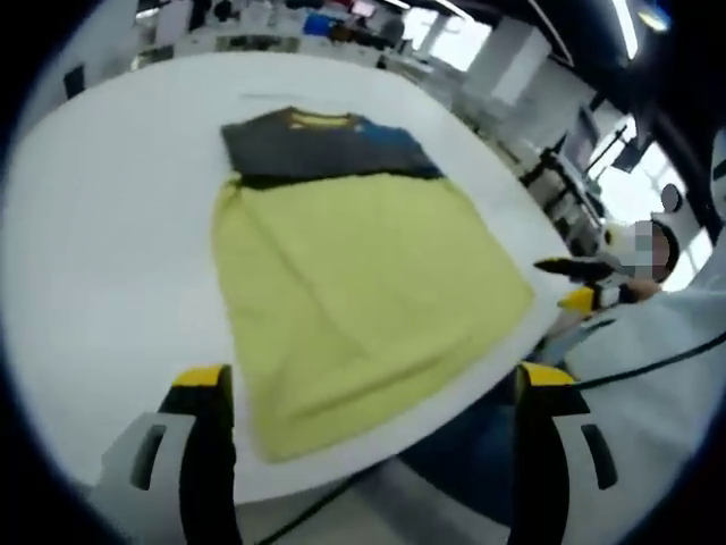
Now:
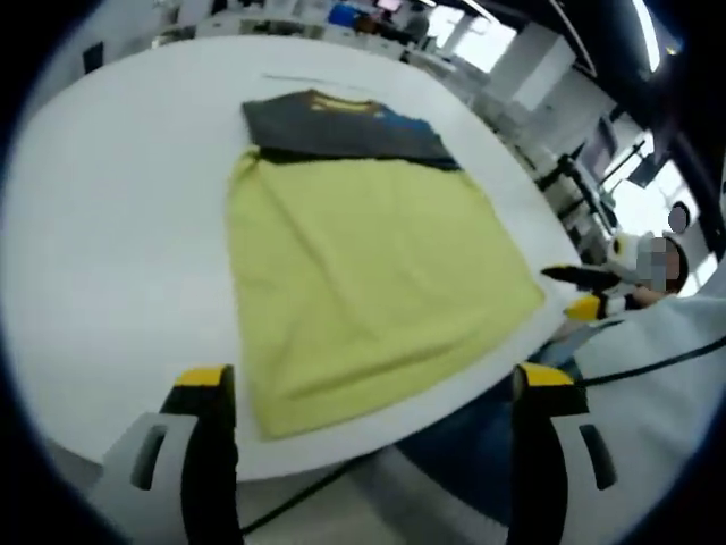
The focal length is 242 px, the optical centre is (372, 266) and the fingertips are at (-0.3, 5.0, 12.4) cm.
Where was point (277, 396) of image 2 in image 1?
[276, 420]
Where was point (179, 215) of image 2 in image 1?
[167, 248]
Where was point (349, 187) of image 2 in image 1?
[333, 208]
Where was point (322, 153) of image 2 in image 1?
[304, 175]
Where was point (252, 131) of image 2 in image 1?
[232, 157]
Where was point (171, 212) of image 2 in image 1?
[159, 246]
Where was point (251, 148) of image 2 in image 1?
[232, 175]
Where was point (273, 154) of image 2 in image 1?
[255, 181]
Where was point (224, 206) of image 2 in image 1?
[210, 235]
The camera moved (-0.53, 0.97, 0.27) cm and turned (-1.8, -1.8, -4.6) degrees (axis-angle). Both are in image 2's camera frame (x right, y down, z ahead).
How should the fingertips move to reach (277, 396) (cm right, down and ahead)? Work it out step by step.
In image 1: (276, 420)
Lens distortion: too large to triangulate
Estimated depth ≈ 13.0 cm
Right of the camera ≈ -6.1 cm
Down from the camera ≈ 8.4 cm
From the fingertips = (right, down, depth) − fingertips = (-6.1, 8.4, 13.0) − (-0.3, 5.0, 12.4) = (-5.8, 3.4, 0.6) cm
Between the fingers? no
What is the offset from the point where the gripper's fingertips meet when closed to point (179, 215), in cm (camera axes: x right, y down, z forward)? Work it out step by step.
In image 1: (167, 248)
Lens distortion: too large to triangulate
Estimated depth ≈ 15.7 cm
Right of the camera ≈ -16.7 cm
Down from the camera ≈ -4.4 cm
From the fingertips = (right, down, depth) − fingertips = (-16.7, -4.4, 15.7) − (-0.3, 5.0, 12.4) = (-16.4, -9.4, 3.3) cm
Between the fingers? no
